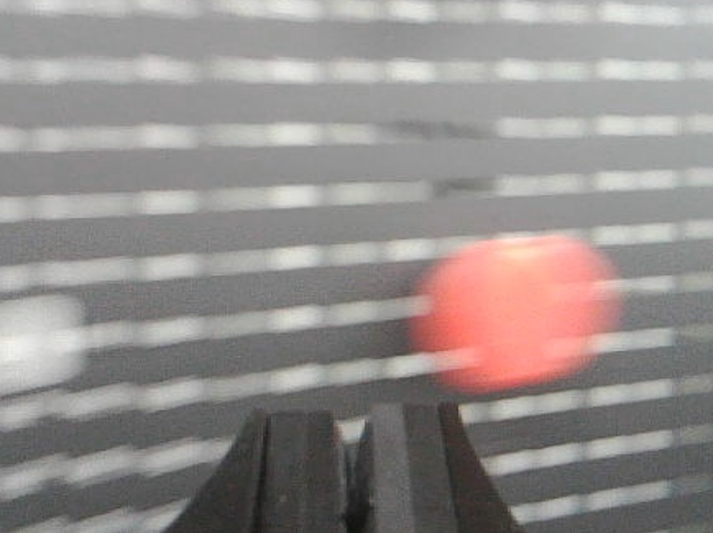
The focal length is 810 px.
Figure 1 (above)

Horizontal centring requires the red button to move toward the left.
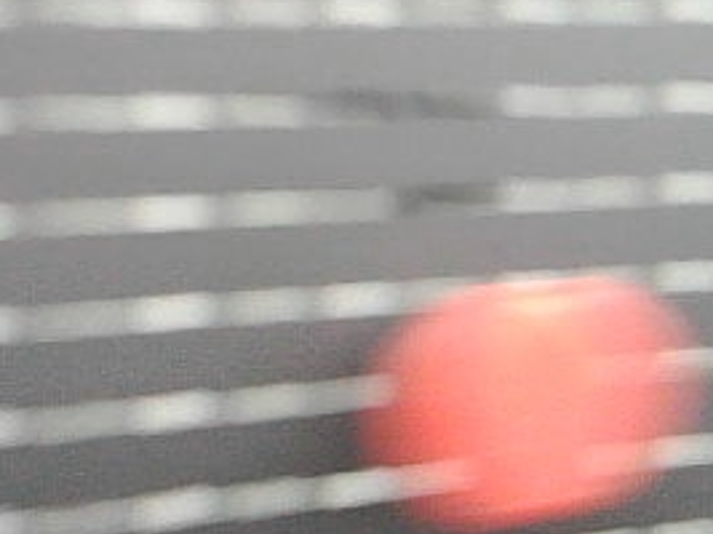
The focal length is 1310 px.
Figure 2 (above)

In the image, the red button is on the right.
